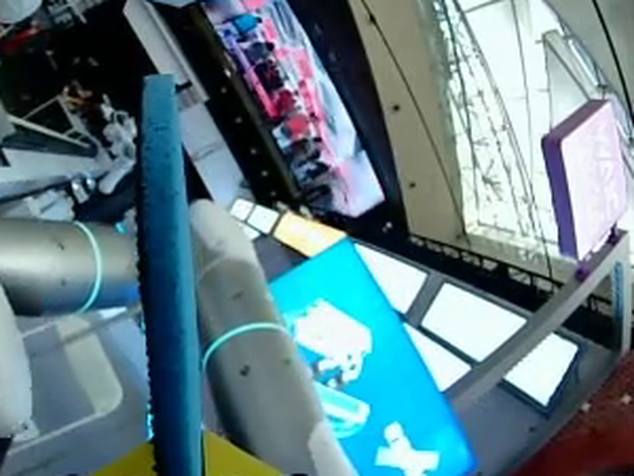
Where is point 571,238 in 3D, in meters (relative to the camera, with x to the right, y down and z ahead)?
(1.258, -0.018, 1.923)

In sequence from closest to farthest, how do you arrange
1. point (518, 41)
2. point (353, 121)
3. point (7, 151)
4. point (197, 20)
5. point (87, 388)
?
1. point (87, 388)
2. point (7, 151)
3. point (518, 41)
4. point (197, 20)
5. point (353, 121)

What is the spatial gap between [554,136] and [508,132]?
3.813 metres

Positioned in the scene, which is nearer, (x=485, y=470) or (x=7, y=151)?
(x=485, y=470)

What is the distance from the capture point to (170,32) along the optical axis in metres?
5.733

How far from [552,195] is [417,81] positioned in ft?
13.335

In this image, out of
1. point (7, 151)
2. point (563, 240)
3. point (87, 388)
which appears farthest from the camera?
point (7, 151)

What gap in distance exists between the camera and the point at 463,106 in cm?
558.1

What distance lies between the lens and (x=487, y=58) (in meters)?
5.092

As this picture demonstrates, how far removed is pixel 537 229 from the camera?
4.967 metres

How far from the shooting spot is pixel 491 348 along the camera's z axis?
10.107ft

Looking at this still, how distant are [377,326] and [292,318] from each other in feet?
1.038

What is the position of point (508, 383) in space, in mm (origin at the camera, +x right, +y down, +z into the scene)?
(1330, 915, 2693)

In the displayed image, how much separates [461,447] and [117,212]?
9.390 feet

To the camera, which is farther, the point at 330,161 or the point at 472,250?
the point at 330,161

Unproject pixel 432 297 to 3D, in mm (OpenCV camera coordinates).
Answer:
(1068, 515, 3978)

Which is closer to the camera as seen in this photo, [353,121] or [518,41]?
[518,41]

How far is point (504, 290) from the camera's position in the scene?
4518 mm

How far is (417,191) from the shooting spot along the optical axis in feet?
20.596

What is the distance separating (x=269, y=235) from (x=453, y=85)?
3.411 meters

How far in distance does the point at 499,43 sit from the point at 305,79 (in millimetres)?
2834

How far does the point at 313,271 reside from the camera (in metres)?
1.664

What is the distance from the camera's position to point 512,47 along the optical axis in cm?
475.9
